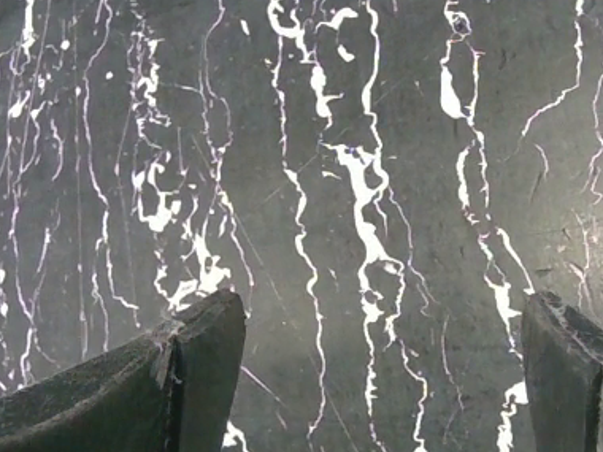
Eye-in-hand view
The point at (175,237) or the point at (421,151), which one's closer? Tell me briefly.

The point at (421,151).

I want to know how far the point at (451,157) is from the camera. Use centimetres. Roughly is fine. Tell me briefly.

Close to 32 centimeters.

Which is farther out, the point at (197,37) or the point at (413,72)? Answer in a sentence.

The point at (197,37) is farther.

If you stretched a string from the point at (291,49) straight to the point at (451,157), how long would it be (centimetres)? Roughly is fine. Tell me briefly.

roughly 11 centimeters

Depth of the point at (291,49) from the viewer (centimetres)? Roughly is fine. Answer in a sentence.

The depth is 37 centimeters.

Checking: how far is the point at (307,270) from my camera right now (centimetres)? Roughly is fine. Answer in a sentence.

I'd say 35 centimeters.

I need the actual distance from the point at (175,237) to the point at (413,72), not the on-screen one. Use centimetres. Roughly is fine. Tell me briefly.

Somewhere around 16 centimeters.

How far is it from the point at (197,37) over to the point at (307,270) (centimetres)? Roughly is fine. Tell me briefly.

16 centimeters

